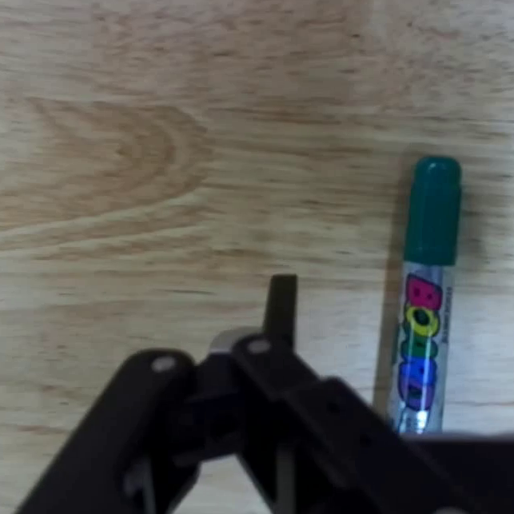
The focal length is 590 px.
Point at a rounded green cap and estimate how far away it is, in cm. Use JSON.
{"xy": [434, 203], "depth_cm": 17.9}
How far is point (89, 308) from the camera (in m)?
0.193
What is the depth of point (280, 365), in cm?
11.5
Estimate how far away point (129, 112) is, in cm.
18.6
